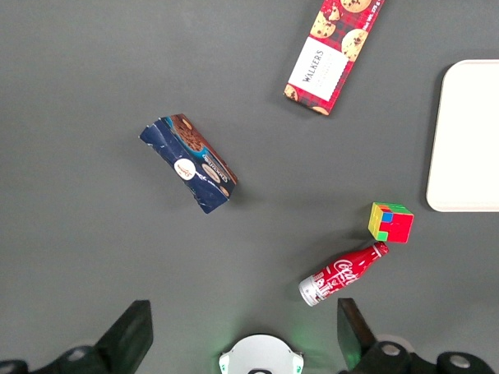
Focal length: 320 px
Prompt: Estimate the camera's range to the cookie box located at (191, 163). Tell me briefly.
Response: It's 418 millimetres away.

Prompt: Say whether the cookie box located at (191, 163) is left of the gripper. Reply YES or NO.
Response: YES

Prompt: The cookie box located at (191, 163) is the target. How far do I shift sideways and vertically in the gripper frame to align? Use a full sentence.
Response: It's 83 millimetres left and 54 millimetres up in the gripper's frame.

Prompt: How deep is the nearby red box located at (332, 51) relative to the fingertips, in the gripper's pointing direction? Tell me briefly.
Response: 327 millimetres along the approach axis.

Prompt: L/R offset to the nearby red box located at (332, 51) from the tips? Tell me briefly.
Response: About 110 millimetres right, I think.

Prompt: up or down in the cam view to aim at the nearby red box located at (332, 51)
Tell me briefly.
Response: Up, in its own frame.

